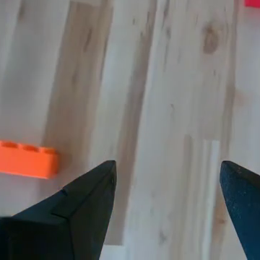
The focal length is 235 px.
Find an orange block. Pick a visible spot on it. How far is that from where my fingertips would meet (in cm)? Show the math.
Where the fingertips would meet: pixel (172, 173), depth ~ 11.0 cm
Orange block: pixel (9, 157), depth ~ 18.0 cm
Ahead = object depth - fingertip depth = 18.0 - 11.0 = 7.0 cm
Right of the fingertips ~ -12.0 cm
Down from the fingertips ~ 0.0 cm
Distance = sqrt(ahead**2 + right**2 + down**2) = sqrt(7.0**2 + (-12.0)**2 + 0.0**2) = 13.9 cm
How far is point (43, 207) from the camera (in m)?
0.06
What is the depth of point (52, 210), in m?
0.06
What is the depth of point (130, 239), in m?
0.22
